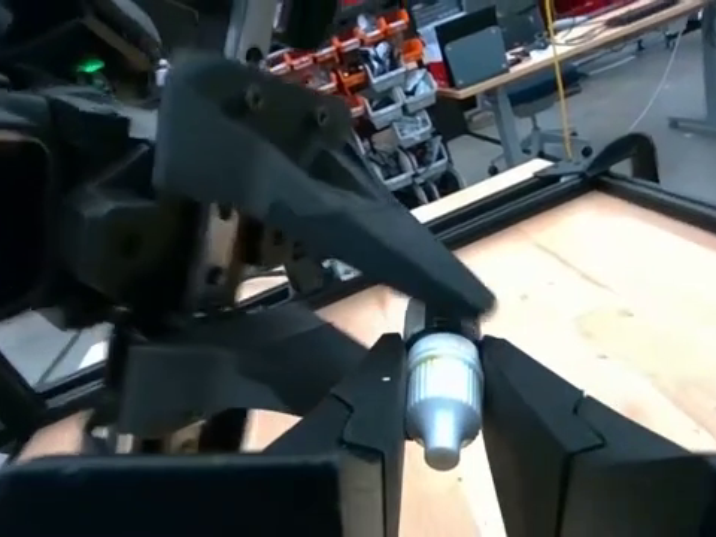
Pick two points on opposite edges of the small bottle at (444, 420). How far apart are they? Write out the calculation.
Real size: about 2.7 cm
Endpoints: (443, 470), (446, 332)
Apparent size = sqrt((446 - 443)^2 + (470 - 332)^2) = 138 px
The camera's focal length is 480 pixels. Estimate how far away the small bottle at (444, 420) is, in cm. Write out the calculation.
Distance from the camera = focal length * real size / apparent size = 480 * 2.7 / 138 = 9.4 cm
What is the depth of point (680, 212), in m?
0.471
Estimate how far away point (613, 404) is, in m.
0.313
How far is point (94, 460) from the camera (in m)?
0.036
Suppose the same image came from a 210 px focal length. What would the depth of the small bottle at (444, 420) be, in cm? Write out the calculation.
Distance from the camera = focal length * real size / apparent size = 210 * 2.7 / 138 = 4.1 cm
